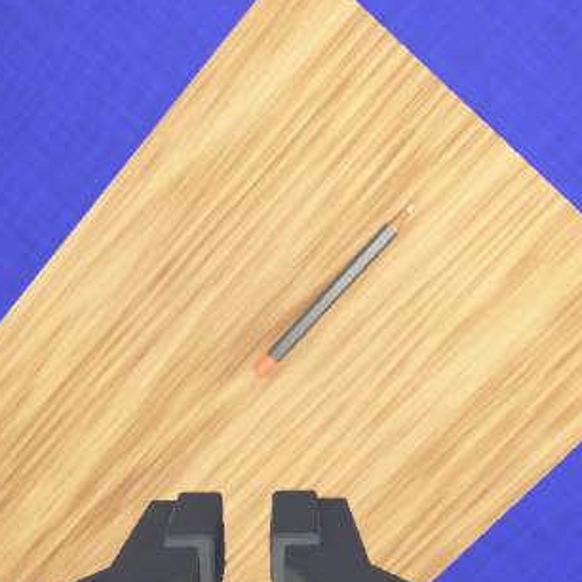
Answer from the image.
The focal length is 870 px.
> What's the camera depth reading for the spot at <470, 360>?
16 inches
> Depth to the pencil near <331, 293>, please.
16 inches
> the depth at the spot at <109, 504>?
17 inches
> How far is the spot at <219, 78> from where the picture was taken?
16 inches
